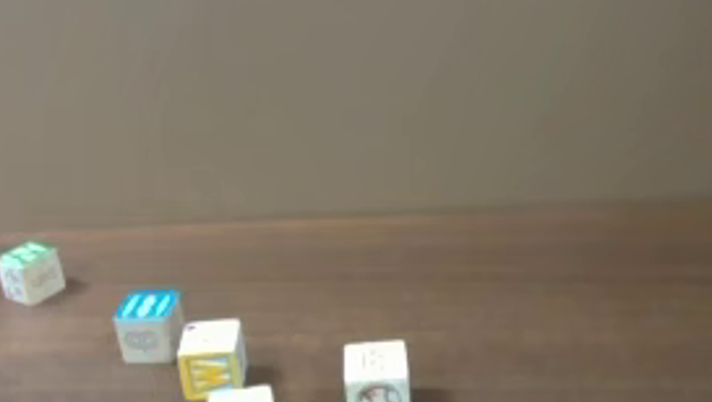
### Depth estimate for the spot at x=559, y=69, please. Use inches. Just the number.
22.8

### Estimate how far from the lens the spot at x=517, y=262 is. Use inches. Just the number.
21.2

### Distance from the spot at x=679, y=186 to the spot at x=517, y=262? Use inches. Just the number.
6.0

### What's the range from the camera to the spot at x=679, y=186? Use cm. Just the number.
60.6

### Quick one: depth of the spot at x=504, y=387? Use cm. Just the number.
42.0

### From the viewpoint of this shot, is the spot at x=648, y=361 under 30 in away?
yes

